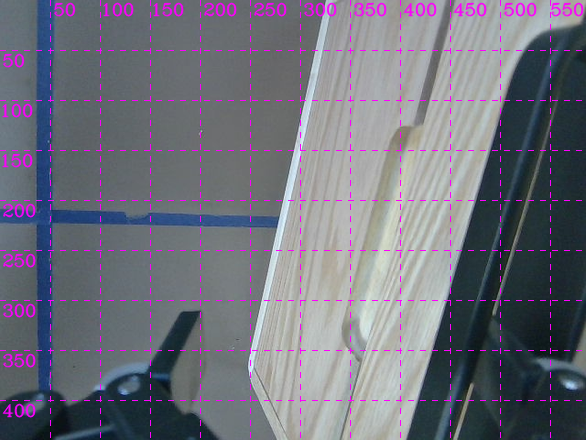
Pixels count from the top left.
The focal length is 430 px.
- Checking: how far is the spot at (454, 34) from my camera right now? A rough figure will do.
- I'd estimate 19 cm.
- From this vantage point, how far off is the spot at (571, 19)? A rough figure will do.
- Close to 14 cm.
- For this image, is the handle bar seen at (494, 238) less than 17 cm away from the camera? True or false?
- True.
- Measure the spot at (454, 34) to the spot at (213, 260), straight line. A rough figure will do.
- 25 cm
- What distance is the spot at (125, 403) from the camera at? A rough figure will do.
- 9 cm or so.
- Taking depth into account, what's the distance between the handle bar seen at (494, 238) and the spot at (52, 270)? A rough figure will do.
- Roughly 31 cm.
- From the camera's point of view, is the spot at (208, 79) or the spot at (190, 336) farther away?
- The more distant is the spot at (208, 79).
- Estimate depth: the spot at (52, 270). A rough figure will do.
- Close to 32 cm.
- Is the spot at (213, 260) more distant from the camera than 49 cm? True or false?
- False.
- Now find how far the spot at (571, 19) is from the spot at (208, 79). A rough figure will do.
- Close to 25 cm.
